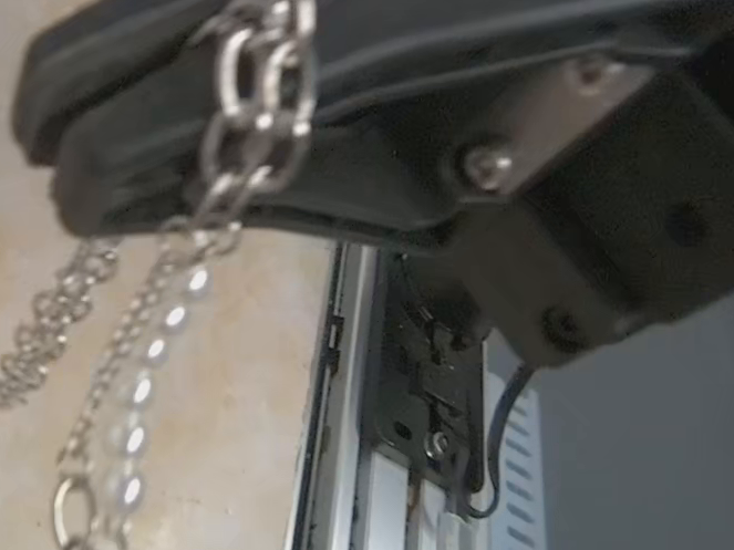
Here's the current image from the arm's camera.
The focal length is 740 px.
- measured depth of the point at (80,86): 0.066 meters.
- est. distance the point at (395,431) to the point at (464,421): 0.048 meters.
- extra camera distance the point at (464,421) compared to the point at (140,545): 0.134 meters.
